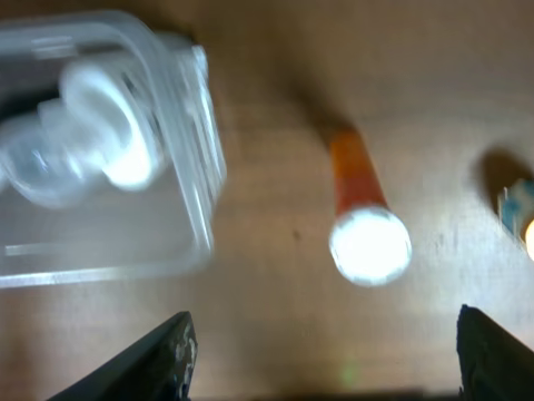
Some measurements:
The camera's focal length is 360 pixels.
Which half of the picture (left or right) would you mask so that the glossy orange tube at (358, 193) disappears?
right

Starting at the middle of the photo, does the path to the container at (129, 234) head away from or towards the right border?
away from

